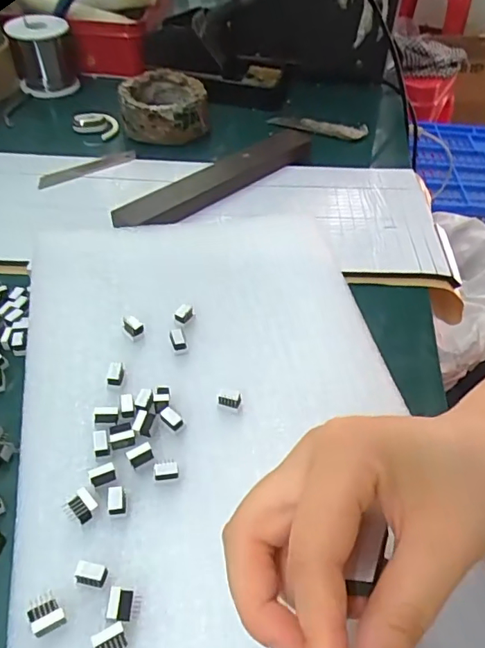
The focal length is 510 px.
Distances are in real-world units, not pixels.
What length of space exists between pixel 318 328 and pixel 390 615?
201 millimetres

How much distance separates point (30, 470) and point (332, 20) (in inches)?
22.94

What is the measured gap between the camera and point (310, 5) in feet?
1.858

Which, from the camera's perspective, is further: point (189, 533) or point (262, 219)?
point (262, 219)

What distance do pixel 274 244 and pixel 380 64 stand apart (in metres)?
0.374

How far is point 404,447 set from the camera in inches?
6.59

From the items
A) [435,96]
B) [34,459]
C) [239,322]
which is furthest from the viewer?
[435,96]

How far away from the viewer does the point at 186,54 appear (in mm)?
570

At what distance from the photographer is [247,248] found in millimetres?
384

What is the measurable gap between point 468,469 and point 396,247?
0.261 m

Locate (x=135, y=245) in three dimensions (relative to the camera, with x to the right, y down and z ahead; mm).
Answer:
(-76, -55, 370)

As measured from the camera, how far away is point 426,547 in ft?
0.522

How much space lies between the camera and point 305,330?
33.2cm

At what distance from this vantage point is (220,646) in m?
0.204

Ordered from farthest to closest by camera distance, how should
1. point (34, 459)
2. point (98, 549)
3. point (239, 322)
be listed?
point (239, 322) > point (34, 459) > point (98, 549)

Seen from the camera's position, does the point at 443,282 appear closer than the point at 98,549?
No

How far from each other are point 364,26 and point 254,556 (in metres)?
0.595

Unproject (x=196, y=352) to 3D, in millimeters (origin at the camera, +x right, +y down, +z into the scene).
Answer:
(-28, 18, 312)

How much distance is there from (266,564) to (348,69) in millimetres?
612

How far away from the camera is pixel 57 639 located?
203 millimetres

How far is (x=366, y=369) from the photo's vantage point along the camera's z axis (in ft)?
1.015

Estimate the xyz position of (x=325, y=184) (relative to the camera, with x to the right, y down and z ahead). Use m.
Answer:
(0.076, -0.126, 0.471)

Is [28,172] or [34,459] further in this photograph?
[28,172]
